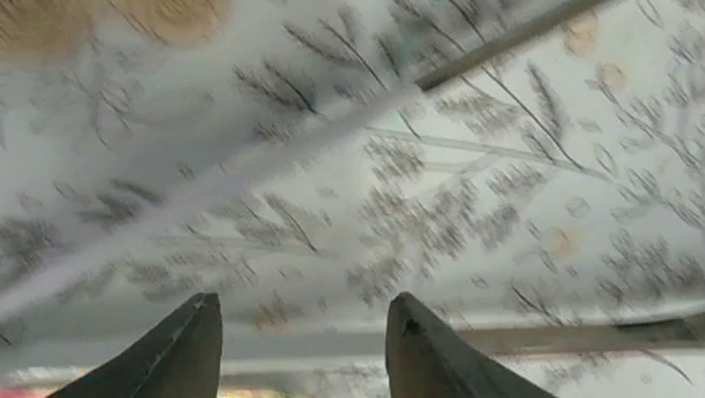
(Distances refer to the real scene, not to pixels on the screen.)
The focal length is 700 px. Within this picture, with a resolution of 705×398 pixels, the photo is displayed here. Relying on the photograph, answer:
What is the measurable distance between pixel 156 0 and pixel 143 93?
0.083ft

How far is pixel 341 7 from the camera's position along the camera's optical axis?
20.1cm

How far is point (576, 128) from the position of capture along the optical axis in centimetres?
22.5

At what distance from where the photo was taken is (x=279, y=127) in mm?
204

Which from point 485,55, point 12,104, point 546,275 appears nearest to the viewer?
point 12,104

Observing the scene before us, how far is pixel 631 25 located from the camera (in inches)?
8.72

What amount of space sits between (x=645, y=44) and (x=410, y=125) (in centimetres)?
7.8

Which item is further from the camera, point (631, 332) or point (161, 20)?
point (631, 332)

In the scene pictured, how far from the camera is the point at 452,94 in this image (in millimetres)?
214

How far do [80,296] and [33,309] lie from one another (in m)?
0.014

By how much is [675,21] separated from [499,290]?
9.9 centimetres

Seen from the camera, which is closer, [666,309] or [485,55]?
[485,55]

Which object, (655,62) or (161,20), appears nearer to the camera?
(161,20)

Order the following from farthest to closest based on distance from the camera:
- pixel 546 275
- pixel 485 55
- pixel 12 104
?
pixel 546 275
pixel 485 55
pixel 12 104

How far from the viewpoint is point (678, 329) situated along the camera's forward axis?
0.250 meters

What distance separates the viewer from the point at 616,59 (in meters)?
0.223

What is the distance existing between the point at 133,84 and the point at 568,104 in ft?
0.429

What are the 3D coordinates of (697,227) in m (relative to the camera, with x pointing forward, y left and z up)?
(0.243, -0.115, -0.010)

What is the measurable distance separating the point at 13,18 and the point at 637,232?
0.202m

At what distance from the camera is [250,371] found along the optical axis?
218 mm

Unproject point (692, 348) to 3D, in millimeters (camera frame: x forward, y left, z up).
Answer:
(253, -120, -53)

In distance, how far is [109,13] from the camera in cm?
18.7

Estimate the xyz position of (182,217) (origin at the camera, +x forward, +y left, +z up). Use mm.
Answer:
(203, 50, -6)
